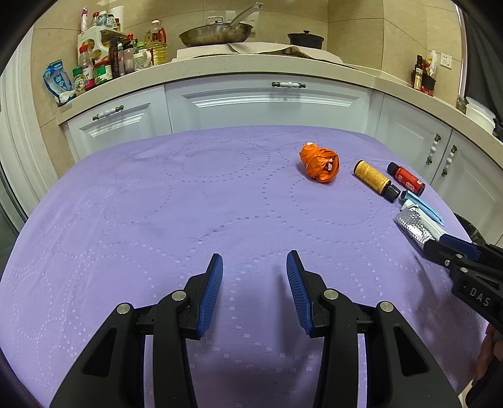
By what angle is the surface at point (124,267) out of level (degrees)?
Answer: 0°
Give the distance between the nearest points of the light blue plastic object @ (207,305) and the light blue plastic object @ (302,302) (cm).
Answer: 3.9 cm
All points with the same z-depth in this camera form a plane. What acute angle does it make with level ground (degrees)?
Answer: 49°
